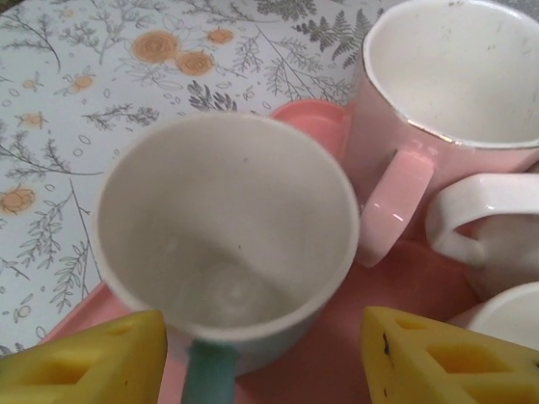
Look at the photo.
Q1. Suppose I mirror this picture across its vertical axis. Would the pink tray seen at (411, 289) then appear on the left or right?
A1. Left.

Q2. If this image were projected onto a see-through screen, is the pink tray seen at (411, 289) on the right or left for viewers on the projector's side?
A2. Right.

